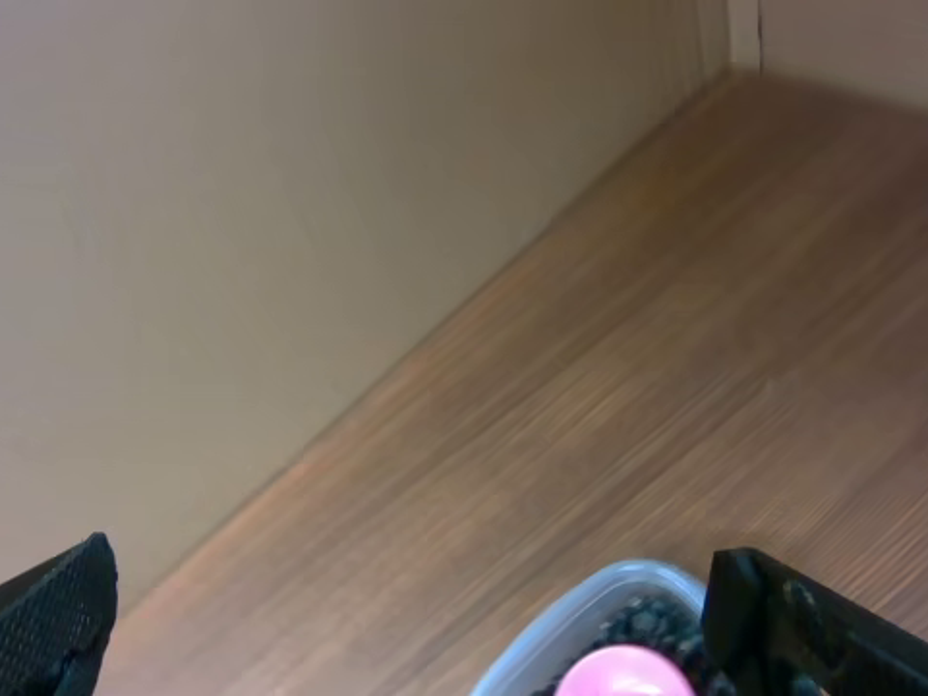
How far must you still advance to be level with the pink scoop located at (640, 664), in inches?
6.5 inches
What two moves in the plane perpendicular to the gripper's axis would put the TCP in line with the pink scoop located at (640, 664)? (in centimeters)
right by 11.8 centimeters / down by 22.5 centimeters
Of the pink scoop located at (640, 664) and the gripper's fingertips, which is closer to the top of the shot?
the gripper's fingertips
